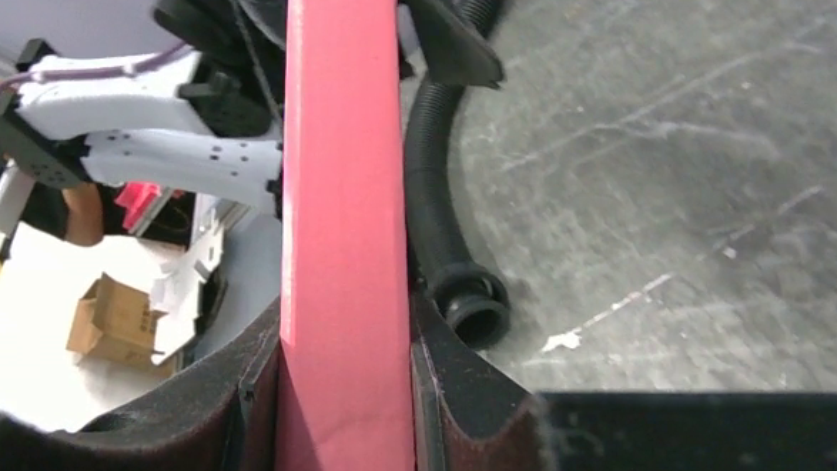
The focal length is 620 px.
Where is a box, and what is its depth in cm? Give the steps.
Pixel: (111, 336)
Opposite edges: (121, 363), (140, 291)
Size in the image = √((140 − 121)² + (363 − 291)²) = 74 px
Physical size ≈ 32.6 cm
Distance from the camera = focal length × physical size ÷ size in the image = 620 × 32.6 ÷ 74 = 273.1 cm
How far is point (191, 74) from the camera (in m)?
0.489
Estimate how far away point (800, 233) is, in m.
0.368
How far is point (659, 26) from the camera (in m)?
0.523
